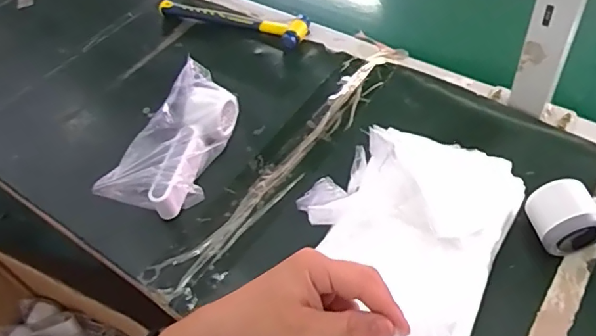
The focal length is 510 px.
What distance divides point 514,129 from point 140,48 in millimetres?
537

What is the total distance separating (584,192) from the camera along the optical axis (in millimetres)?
461

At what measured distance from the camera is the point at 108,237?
0.57 metres

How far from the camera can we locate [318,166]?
578mm

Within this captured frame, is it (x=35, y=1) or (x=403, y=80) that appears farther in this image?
(x=35, y=1)

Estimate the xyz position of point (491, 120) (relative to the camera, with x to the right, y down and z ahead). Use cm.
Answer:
(22.5, -5.5, 58.8)

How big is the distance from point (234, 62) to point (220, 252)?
0.30 m

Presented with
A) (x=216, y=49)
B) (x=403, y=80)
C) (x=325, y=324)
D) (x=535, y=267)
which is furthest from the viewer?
(x=216, y=49)

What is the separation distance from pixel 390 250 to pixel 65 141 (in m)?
0.47

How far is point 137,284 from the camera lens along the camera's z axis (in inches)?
20.56

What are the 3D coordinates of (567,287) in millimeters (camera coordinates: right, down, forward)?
(249, 110, 468)

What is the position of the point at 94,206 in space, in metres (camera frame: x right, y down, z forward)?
(-0.235, 0.044, 0.606)

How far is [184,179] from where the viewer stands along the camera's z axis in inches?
22.31

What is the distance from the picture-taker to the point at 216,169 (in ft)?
2.01

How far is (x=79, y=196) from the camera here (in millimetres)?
620

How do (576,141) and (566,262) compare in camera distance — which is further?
(576,141)

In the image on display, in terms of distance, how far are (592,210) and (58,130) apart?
63.9 cm

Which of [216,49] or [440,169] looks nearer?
[440,169]

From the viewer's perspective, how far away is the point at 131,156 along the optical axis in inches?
22.17

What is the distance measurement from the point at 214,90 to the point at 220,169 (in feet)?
0.32

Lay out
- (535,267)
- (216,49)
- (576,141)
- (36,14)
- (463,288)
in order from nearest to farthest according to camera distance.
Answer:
1. (463,288)
2. (535,267)
3. (576,141)
4. (216,49)
5. (36,14)

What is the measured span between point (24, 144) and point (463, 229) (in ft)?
1.84

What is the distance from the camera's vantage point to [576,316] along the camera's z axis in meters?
0.45
